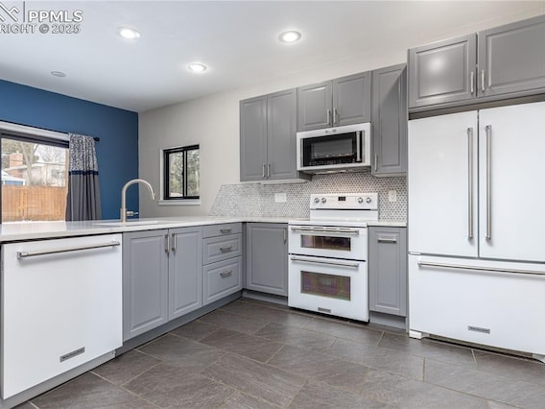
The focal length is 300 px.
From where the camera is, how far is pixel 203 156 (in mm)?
4310

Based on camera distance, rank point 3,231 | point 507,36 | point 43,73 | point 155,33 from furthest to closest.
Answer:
1. point 43,73
2. point 155,33
3. point 507,36
4. point 3,231

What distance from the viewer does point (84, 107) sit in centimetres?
427

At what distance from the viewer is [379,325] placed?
2.63 meters

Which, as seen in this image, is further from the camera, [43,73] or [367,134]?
[43,73]

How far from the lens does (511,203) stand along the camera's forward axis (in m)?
2.07

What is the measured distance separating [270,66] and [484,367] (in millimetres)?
3307

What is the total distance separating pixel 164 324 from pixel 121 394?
0.80 metres

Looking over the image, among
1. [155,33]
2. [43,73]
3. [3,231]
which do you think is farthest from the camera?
[43,73]

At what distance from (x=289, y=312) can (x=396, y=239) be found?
4.12 feet

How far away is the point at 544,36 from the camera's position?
198cm

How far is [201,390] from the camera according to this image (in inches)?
67.6

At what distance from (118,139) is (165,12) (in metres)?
2.86

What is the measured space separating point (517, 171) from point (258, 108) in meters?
2.46

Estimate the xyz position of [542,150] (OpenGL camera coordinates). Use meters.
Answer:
(1.78, 0.36, -1.99)

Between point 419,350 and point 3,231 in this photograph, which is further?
point 419,350

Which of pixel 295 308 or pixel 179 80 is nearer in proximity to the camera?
pixel 295 308

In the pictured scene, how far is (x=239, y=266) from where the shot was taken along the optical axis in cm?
333

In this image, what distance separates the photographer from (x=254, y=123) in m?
3.47

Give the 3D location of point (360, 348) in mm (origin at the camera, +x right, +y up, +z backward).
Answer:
(648, -1061, -2220)

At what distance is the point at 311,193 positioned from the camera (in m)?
3.47

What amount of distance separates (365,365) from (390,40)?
285 cm

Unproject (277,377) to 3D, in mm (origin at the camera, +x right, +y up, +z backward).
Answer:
(31, -1065, -1840)
